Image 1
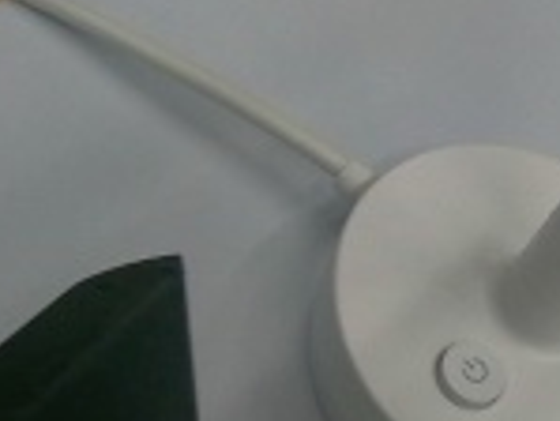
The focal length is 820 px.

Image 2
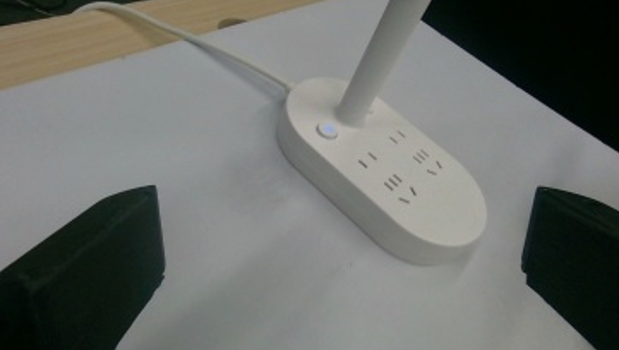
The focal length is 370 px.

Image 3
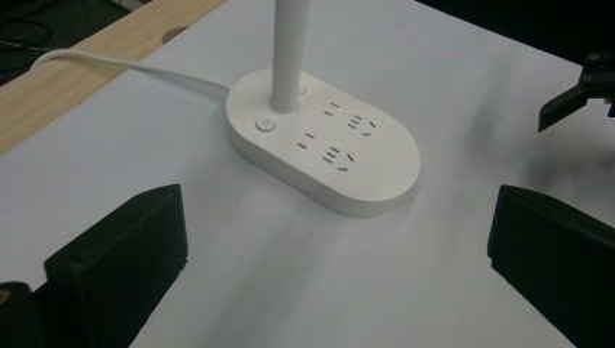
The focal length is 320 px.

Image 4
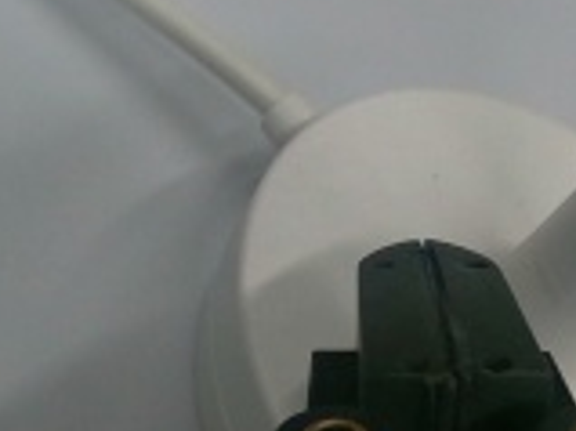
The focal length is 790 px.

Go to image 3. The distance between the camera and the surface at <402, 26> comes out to 16.3 inches.
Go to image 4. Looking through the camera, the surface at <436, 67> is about 8.0 inches away.
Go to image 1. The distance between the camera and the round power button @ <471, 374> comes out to 6.9 inches.
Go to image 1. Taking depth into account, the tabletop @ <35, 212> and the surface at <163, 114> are 1.8 inches apart.
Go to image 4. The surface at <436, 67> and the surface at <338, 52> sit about 1.1 inches from each other.
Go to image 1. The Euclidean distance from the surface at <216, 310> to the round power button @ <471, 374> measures 2.7 inches.
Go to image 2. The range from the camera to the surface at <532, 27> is 21.6 inches.
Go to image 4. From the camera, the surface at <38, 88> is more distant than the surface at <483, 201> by 0.9 inches.
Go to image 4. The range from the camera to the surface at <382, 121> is 5.5 inches.
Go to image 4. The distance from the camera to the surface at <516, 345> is 3.1 inches.
